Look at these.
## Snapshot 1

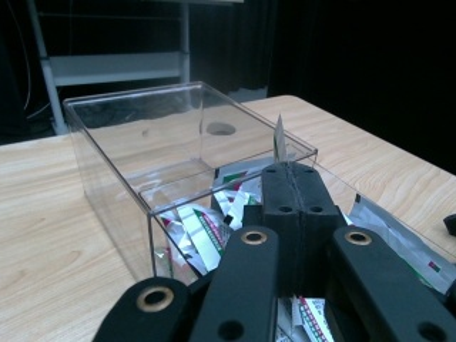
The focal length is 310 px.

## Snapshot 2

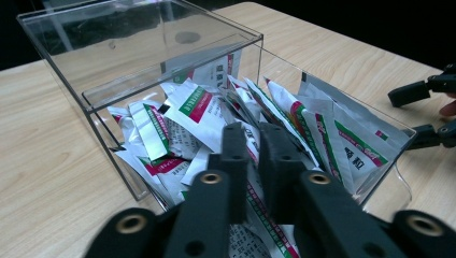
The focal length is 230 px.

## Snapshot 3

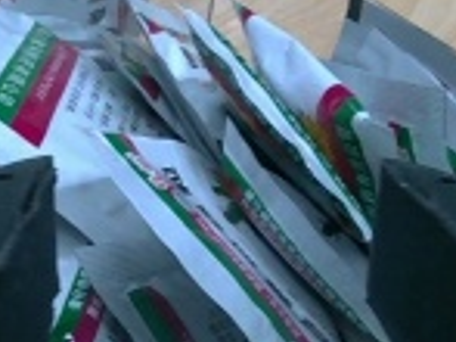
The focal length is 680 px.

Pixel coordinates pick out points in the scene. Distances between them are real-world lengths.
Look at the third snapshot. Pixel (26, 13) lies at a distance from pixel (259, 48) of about sixty-one millimetres.
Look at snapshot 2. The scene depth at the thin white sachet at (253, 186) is one hundred nine millimetres.
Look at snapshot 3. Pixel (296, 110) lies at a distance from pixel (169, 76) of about thirty-five millimetres.
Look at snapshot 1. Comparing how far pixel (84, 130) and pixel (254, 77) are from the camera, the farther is pixel (254, 77).
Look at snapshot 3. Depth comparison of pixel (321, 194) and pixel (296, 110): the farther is pixel (296, 110).
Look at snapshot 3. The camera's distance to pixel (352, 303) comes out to one hundred twenty-six millimetres.
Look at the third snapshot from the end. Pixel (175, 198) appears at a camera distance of two hundred three millimetres.
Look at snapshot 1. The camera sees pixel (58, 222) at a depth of three hundred twenty-seven millimetres.
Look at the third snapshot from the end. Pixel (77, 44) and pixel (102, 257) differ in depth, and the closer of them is pixel (102, 257).
